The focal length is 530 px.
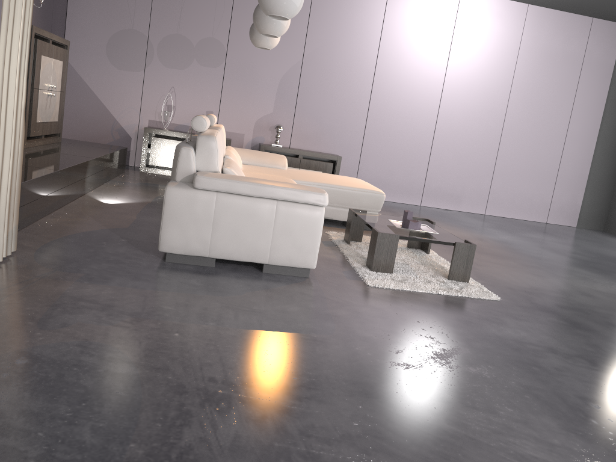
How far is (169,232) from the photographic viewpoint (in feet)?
9.92

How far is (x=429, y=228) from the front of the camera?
3.93m

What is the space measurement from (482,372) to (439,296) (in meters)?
1.04

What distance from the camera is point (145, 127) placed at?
6.58m

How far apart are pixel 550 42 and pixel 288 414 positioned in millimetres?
7411

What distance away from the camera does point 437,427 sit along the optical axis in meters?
1.75

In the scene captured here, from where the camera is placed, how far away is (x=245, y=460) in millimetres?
1433

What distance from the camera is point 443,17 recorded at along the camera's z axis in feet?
23.8

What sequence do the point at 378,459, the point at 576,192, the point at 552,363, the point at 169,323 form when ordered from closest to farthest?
1. the point at 378,459
2. the point at 169,323
3. the point at 552,363
4. the point at 576,192

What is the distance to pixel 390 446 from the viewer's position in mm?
1605

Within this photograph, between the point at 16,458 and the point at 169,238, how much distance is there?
1.78 meters

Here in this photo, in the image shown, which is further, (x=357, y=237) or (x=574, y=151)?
(x=574, y=151)

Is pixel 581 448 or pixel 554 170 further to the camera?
pixel 554 170

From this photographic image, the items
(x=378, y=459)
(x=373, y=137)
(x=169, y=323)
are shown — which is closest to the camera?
(x=378, y=459)

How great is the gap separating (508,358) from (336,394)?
3.29 ft

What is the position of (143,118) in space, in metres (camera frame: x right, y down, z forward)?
(-2.14, -1.13, 6.94)

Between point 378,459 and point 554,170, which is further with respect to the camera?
point 554,170

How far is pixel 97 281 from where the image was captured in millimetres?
2602

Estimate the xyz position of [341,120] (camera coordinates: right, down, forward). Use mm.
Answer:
(466, -1152, 7305)

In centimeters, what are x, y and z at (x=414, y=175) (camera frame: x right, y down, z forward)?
(151, -42, 758)

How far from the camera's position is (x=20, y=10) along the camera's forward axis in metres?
2.45

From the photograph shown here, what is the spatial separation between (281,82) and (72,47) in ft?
8.70

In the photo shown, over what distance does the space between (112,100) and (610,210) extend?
7.34 metres
